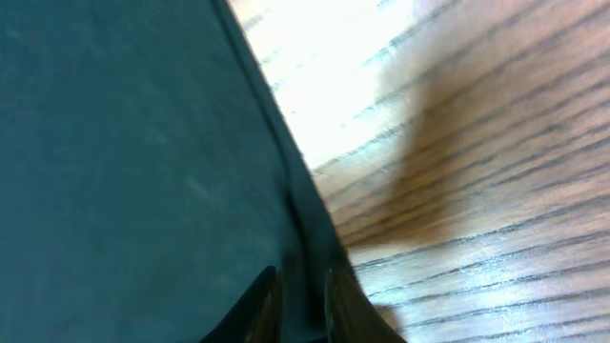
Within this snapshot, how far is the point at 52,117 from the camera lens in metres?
0.128

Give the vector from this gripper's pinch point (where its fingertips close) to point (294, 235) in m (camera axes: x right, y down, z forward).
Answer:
(-0.003, -0.012, 0.015)

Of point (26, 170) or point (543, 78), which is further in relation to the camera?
point (26, 170)

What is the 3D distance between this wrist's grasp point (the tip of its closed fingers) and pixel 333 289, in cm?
1.8

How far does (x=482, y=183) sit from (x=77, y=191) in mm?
158

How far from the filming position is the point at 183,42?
0.103 metres

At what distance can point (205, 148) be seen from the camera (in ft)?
0.364

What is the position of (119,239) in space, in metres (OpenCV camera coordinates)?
(-0.080, 0.030, 0.135)

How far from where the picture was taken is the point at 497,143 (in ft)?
0.282

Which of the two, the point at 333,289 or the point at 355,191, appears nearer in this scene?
the point at 333,289

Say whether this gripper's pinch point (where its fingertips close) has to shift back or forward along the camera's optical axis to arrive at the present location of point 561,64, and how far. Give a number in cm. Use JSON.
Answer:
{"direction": "back", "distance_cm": 1.8}

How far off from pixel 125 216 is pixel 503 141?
14.2 centimetres

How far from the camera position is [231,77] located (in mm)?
101

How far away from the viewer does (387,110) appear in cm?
9.2

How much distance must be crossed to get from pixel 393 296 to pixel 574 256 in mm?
54

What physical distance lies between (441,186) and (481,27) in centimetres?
4.4

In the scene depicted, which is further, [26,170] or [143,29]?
[26,170]

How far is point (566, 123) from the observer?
0.263ft

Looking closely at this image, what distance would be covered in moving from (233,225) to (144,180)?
1.63 inches

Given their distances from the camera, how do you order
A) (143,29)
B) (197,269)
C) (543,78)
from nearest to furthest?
(543,78), (143,29), (197,269)

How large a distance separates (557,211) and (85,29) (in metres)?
0.166

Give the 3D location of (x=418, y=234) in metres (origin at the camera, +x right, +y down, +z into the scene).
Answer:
(0.037, 0.021, 0.099)

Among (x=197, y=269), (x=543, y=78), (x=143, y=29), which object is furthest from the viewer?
(x=197, y=269)

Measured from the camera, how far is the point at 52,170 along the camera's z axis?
13.6cm

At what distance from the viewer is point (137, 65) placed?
110mm

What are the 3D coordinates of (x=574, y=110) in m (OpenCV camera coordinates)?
(0.070, -0.015, 0.079)

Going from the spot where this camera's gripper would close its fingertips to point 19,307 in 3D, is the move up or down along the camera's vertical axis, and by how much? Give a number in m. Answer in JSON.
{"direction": "down", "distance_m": 0.042}
